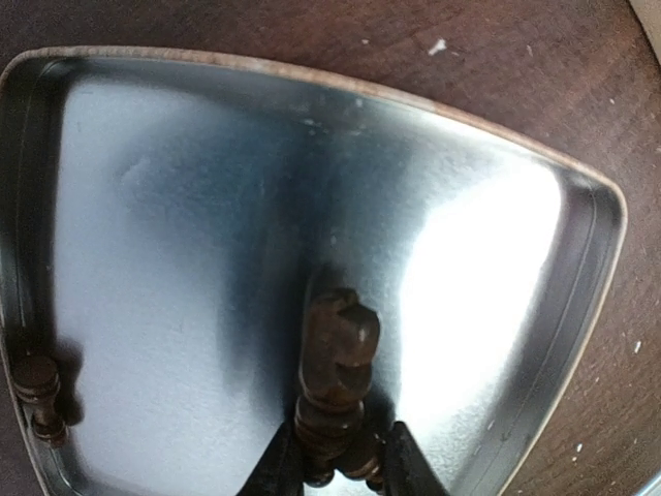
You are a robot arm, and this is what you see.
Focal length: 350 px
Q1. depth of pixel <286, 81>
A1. It's roughly 0.069 m from the lens.

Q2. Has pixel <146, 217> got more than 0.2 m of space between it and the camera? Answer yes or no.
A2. no

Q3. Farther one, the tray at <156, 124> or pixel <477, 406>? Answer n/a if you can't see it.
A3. I think pixel <477, 406>.

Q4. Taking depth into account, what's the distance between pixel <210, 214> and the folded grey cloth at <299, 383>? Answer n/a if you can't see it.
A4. n/a

